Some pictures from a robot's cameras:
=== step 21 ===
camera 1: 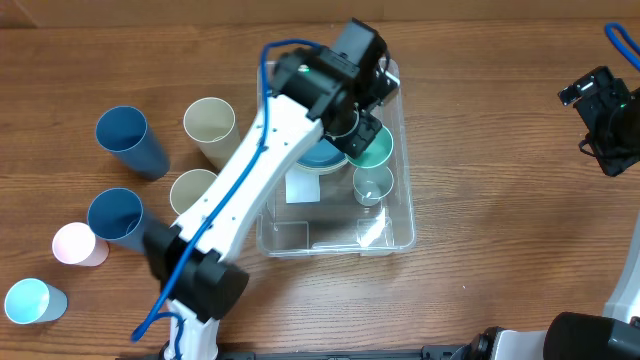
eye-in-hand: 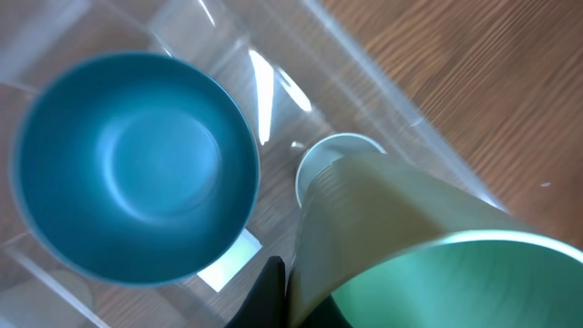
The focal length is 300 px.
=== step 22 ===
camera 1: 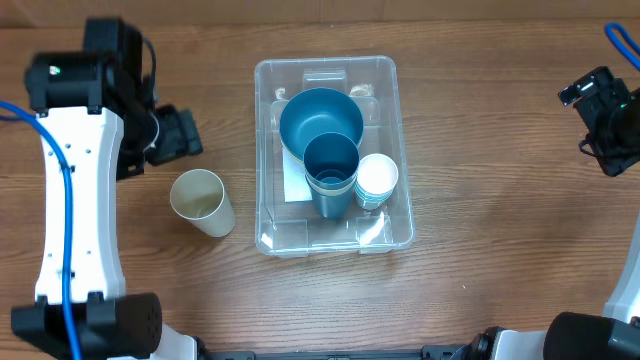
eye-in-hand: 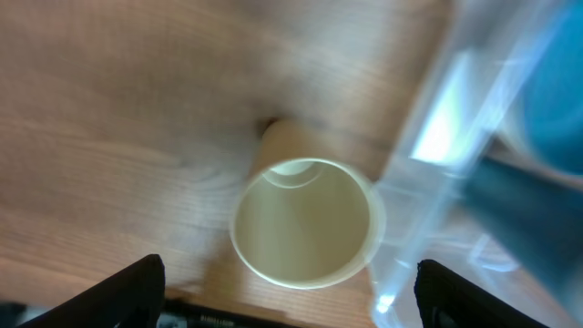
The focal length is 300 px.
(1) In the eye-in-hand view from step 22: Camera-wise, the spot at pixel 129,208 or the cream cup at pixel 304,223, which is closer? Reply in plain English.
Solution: Comparing how far the spot at pixel 129,208 and the cream cup at pixel 304,223 are from the camera, the nearer is the cream cup at pixel 304,223.
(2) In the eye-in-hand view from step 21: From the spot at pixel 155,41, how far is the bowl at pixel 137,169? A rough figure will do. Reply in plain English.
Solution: The estimated distance from the bowl at pixel 137,169 to the spot at pixel 155,41 is 0.13 metres.
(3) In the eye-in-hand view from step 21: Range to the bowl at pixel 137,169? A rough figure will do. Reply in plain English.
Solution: The picture puts the bowl at pixel 137,169 at a depth of 0.27 metres.
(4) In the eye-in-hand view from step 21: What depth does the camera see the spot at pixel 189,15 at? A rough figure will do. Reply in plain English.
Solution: The spot at pixel 189,15 lies at roughly 0.29 metres from the camera.
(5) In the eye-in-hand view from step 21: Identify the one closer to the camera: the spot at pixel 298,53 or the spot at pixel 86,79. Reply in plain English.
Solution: Checking the spot at pixel 298,53 against the spot at pixel 86,79, the one with less depth is the spot at pixel 86,79.
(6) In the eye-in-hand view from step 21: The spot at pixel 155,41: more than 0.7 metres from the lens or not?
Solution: No
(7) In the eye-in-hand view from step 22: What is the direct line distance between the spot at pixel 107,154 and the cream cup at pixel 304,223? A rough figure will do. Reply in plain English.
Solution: The spot at pixel 107,154 and the cream cup at pixel 304,223 are 0.23 metres apart.
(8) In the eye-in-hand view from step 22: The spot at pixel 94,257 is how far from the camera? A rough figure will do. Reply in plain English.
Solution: In camera coordinates, the spot at pixel 94,257 has a depth of 0.37 metres.
